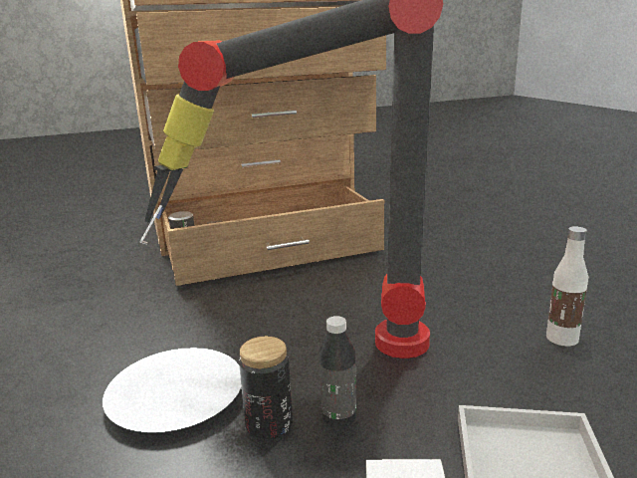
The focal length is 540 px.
> Can you estimate how far the jar at column 266, row 386 is from the plate at column 172, row 389? Use inches. Roughly is fine. Reply in plain English.
The segment joining the plate at column 172, row 389 and the jar at column 266, row 386 has a length of 10 in.
> From the camera, how far is the point at column 538, row 359? Use inches. Roughly is fine. Reply in plain English.
The estimated depth of the point at column 538, row 359 from the camera is 40 in.
> So how far away from us is the bottle at column 337, row 374 in this picture? Use inches. Roughly is fine. Reply in plain English.
The z-distance from the camera to the bottle at column 337, row 374 is 33 in.
> Order the plate at column 172, row 389 and the jar at column 266, row 386 by distance to the camera: which is closest? Reply in plain English.
Between the plate at column 172, row 389 and the jar at column 266, row 386, the one that comes first in depth is the jar.
> At what distance from the camera does the point at column 417, row 345 appear? Use inches. Roughly is fine. Reply in plain English.
Along the camera's viewing axis, the point at column 417, row 345 is 40 in out.
> the point at column 156, row 46 vs the point at column 183, row 55, which is further away
Reply in plain English.
Comparing the point at column 156, row 46 with the point at column 183, row 55, the object at greater depth is the point at column 156, row 46.
> Is it more than 80 in from the camera to the point at column 327, row 269?
no
> From where the camera stands, is the point at column 406, row 129 or the point at column 384, row 192 closer? Reply in plain English.
Out of the point at column 406, row 129 and the point at column 384, row 192, closest to the camera is the point at column 406, row 129.
